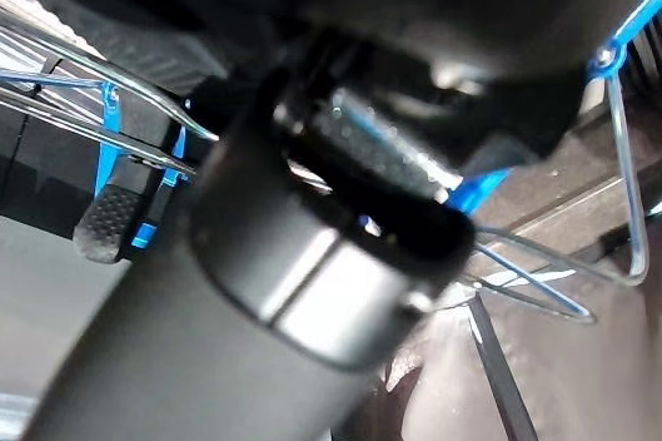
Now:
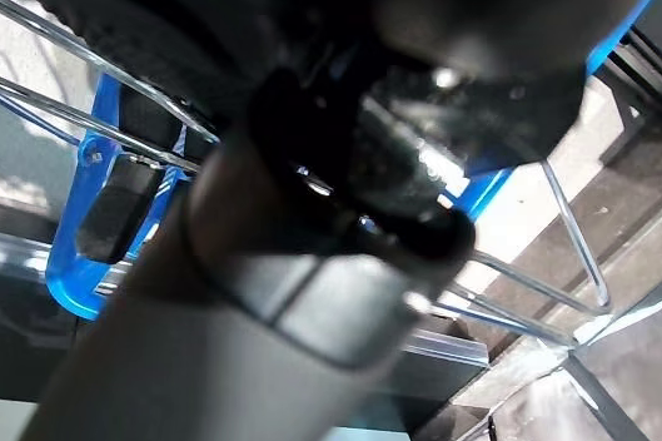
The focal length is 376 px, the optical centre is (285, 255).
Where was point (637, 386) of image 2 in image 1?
[519, 330]
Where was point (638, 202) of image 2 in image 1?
[586, 172]
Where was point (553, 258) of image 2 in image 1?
[494, 208]
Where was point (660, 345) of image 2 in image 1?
[551, 303]
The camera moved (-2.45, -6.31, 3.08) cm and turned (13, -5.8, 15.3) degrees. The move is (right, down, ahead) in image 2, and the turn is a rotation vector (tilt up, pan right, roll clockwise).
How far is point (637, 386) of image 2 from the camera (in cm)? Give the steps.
Same point in image 1: (519, 330)
Lens distortion: too large to triangulate
Estimated depth ≈ 73.9 cm
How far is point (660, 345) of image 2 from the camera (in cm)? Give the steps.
Same point in image 1: (551, 303)
Lens distortion: too large to triangulate
Estimated depth ≈ 75.0 cm
